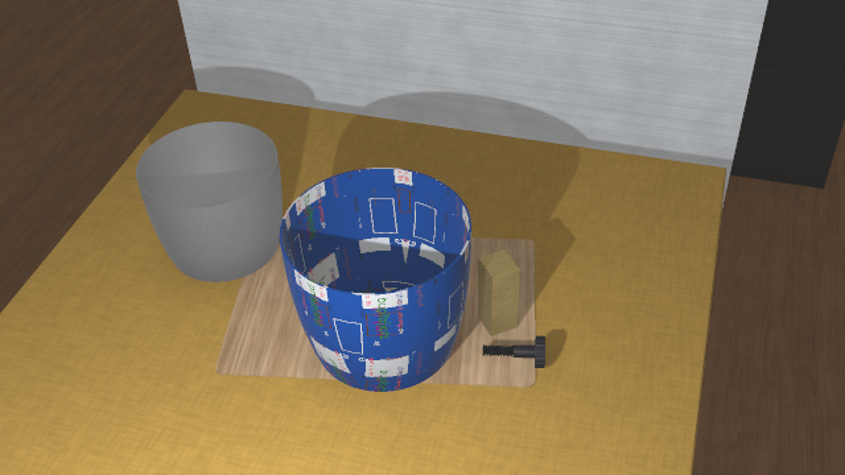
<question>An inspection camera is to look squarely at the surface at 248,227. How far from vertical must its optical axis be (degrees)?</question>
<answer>~86°</answer>
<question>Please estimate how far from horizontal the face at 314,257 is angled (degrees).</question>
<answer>~84°</answer>
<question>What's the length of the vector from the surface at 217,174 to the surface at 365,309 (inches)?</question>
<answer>~18 inches</answer>
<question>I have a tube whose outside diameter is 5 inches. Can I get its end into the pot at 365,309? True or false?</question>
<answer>True</answer>
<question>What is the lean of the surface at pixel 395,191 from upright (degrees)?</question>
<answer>~2°</answer>
